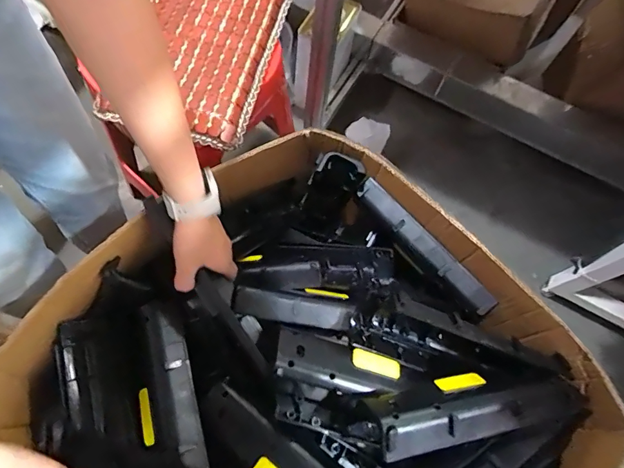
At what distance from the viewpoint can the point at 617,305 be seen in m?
0.972

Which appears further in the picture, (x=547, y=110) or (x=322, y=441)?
(x=547, y=110)

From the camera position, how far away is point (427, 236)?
59.1cm

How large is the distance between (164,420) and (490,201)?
3.637ft

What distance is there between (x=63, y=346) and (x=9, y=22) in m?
0.365

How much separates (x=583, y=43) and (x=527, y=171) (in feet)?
1.152

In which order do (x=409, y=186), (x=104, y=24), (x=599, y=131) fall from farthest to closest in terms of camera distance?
1. (x=599, y=131)
2. (x=409, y=186)
3. (x=104, y=24)

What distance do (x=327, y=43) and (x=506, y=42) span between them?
1.772 feet

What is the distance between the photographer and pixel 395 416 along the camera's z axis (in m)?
0.424

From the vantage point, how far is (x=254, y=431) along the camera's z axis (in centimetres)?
47.1

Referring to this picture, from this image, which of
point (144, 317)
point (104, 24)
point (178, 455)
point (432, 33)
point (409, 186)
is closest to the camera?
point (104, 24)

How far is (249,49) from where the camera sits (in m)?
0.647

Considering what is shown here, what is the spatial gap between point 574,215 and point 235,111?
0.963 metres

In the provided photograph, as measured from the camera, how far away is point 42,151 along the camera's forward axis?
512mm

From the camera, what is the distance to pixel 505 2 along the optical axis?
3.763ft

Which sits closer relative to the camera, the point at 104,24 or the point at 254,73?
the point at 104,24

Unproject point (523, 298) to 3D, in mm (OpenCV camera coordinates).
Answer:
(258, 80, 524)

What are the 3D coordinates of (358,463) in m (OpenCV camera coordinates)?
(0.053, 0.261, 0.479)

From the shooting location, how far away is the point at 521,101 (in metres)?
1.093

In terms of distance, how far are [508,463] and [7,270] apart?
64.2 centimetres

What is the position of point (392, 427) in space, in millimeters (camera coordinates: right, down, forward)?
(77, 188, 410)

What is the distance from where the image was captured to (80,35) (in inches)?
12.15

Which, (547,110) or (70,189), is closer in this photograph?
(70,189)
